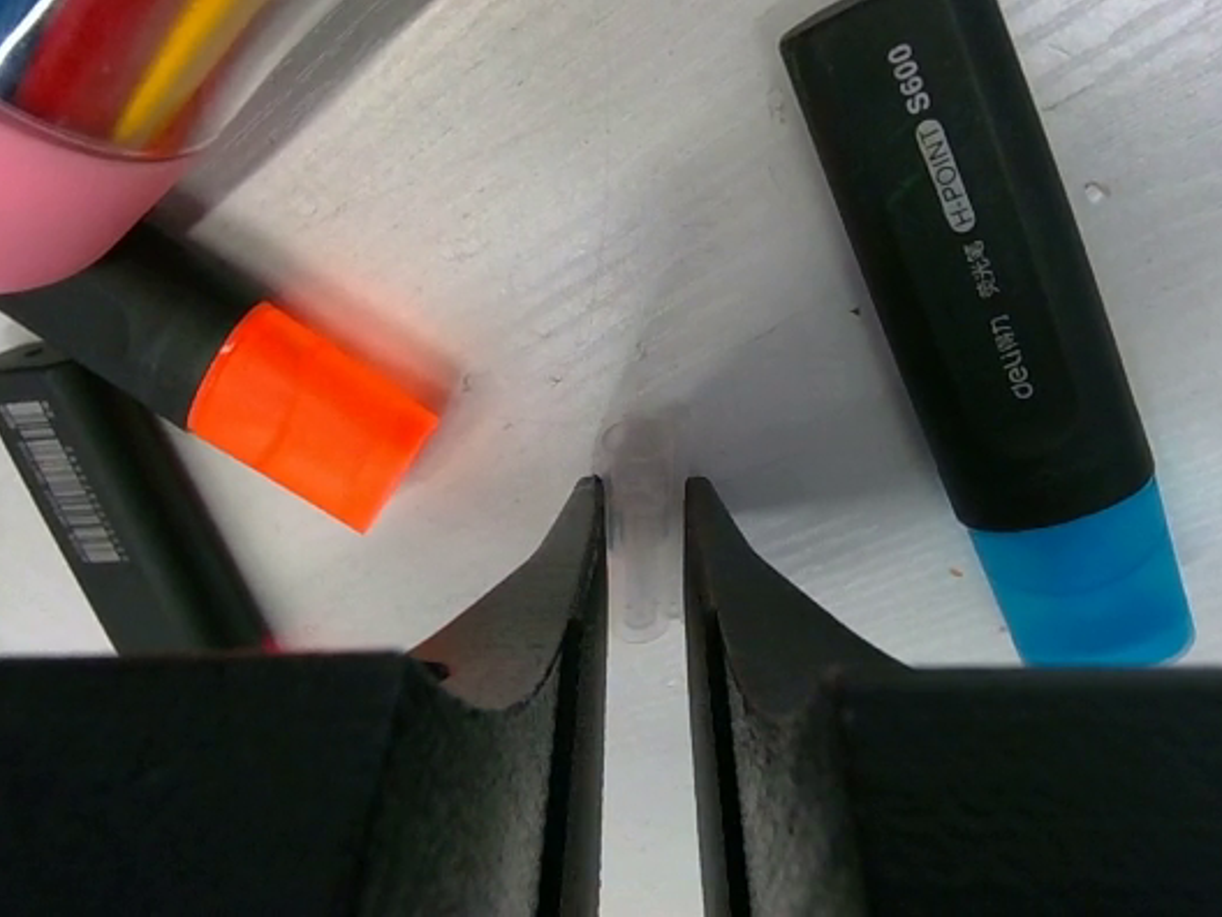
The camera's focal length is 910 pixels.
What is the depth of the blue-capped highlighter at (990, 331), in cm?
11.1
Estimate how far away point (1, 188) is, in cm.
9.6
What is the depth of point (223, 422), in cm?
13.6
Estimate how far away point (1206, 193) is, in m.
0.114
